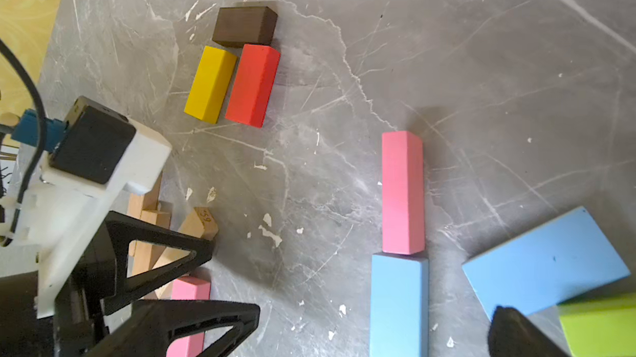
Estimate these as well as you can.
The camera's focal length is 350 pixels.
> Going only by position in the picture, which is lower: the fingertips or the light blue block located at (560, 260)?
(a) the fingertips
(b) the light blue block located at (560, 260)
a
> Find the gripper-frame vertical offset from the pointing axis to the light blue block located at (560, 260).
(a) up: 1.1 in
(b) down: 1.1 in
b
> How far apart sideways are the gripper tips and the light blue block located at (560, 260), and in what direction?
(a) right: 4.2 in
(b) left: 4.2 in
a
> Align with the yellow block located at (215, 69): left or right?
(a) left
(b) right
a
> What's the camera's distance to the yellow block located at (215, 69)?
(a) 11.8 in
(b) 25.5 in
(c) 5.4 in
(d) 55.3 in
a
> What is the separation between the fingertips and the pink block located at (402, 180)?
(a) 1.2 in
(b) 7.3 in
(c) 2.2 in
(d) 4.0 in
d
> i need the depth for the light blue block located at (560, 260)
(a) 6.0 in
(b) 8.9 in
a
